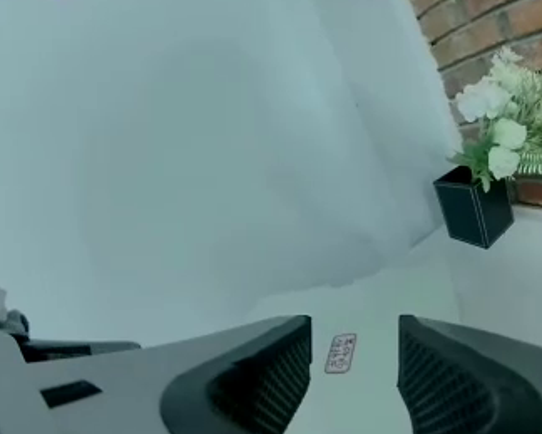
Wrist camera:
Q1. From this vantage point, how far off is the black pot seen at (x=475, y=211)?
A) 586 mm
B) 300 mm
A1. B)

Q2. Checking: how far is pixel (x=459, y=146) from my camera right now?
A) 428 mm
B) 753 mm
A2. A)

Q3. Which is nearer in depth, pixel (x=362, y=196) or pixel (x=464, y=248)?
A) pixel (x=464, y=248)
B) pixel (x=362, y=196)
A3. A)

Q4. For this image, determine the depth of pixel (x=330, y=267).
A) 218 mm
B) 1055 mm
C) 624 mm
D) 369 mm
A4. C)

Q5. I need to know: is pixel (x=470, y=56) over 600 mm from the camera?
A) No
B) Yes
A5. A)

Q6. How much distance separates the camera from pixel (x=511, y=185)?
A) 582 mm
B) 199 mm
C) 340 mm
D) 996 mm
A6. C)

